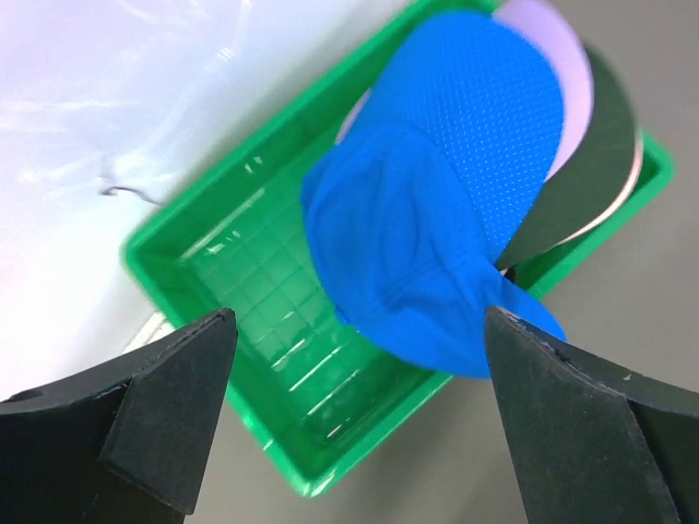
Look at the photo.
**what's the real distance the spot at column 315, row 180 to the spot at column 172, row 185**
121 mm

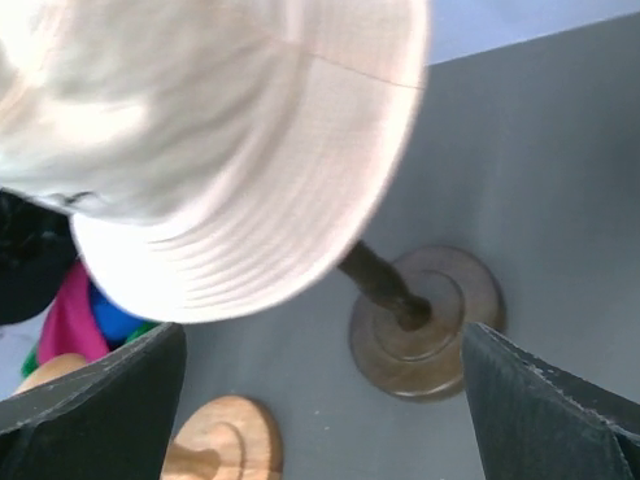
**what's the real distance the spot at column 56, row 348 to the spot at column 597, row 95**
705 mm

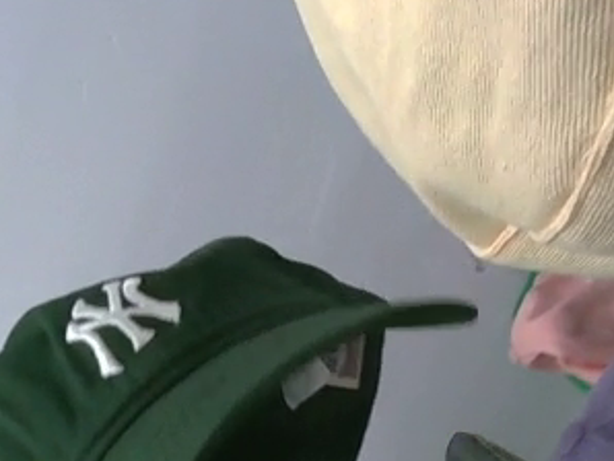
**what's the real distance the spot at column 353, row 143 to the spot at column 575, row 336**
275 mm

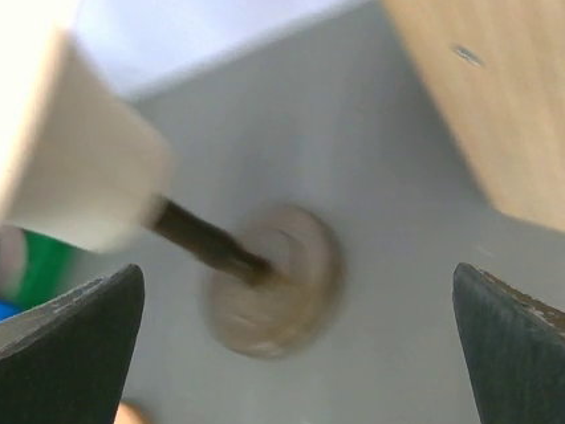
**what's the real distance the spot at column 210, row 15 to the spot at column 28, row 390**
683 mm

